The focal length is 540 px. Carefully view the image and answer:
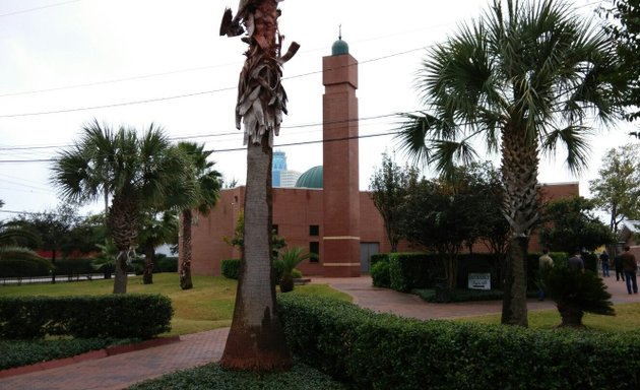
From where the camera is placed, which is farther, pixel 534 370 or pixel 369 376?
pixel 369 376

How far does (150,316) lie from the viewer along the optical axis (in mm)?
12102

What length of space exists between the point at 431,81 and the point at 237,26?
14.3ft

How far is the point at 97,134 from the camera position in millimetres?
14523

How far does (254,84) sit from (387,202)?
22121 mm

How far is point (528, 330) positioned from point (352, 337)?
220cm

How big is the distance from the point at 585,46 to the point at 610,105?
1.16 metres

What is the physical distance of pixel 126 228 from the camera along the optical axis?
49.5 ft

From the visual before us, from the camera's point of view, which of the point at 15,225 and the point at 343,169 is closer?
the point at 15,225

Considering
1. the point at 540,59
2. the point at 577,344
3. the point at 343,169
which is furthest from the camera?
the point at 343,169

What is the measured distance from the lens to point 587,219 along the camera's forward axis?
2691cm

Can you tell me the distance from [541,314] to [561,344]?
1047 centimetres

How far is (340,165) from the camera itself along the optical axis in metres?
32.4

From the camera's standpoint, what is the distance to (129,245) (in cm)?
1505

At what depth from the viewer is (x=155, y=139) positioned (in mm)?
14984

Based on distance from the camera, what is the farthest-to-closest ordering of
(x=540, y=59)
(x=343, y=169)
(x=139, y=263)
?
1. (x=139, y=263)
2. (x=343, y=169)
3. (x=540, y=59)

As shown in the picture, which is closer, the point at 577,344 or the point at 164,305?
the point at 577,344

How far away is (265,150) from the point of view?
826 centimetres

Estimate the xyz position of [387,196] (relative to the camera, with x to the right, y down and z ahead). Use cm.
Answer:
(372, 8, 2984)

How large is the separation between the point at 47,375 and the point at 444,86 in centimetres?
893

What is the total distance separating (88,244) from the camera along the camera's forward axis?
48.2m

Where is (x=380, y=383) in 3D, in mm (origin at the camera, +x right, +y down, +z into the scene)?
(704, 2195, 6309)

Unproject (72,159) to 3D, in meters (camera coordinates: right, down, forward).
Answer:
(-6.66, -0.94, 14.59)
